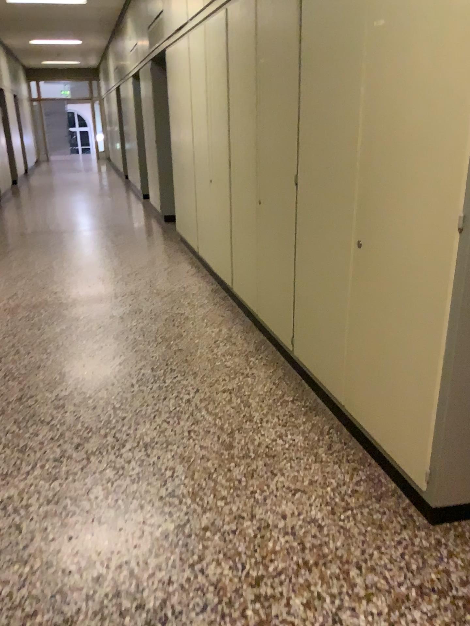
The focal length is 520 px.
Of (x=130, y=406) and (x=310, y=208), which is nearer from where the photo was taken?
(x=310, y=208)

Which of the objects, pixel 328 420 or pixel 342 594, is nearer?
pixel 342 594

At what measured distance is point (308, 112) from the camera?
247 cm

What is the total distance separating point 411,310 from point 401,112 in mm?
679

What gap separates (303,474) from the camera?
2246 mm

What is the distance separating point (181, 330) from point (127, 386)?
846mm

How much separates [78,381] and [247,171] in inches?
68.7

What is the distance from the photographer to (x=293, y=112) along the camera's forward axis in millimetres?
2648

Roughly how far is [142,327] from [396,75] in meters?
2.59

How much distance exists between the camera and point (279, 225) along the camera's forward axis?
2975 mm

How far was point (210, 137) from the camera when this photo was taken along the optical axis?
13.9 ft

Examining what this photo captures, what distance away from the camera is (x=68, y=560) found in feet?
6.06

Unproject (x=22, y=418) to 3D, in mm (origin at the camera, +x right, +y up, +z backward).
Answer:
(-1118, -591, -2738)

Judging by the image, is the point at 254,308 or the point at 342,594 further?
the point at 254,308

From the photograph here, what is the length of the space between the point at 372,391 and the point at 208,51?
317 cm

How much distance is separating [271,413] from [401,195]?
1365 millimetres

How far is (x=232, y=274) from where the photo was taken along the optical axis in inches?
159

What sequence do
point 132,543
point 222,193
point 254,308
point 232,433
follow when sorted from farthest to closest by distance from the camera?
point 222,193, point 254,308, point 232,433, point 132,543

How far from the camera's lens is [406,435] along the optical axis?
197cm

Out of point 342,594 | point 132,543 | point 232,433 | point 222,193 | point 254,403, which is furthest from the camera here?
point 222,193

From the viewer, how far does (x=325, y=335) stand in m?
2.56

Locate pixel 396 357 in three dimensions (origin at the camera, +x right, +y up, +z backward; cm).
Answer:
(61, -19, -196)

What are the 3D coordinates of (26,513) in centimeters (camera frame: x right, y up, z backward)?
(-83, -83, -207)
